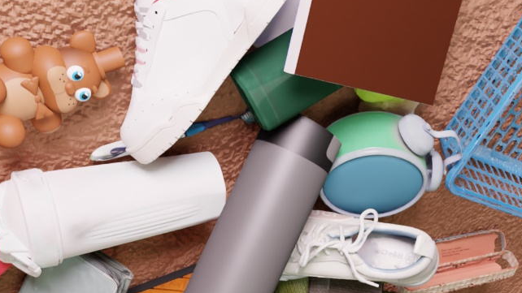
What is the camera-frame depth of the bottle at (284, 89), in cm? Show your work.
Edge pixels: (264, 130), (337, 84)
Physical span across the line of sight ≈ 8.2 cm
Apparent span = sqrt((337 - 264)^2 + (130 - 84)^2) = 86 px
Focal length ≈ 750 px
Distance from the camera = focal length * physical span / apparent span = 750 * 8.2 / 86 = 71.5 cm
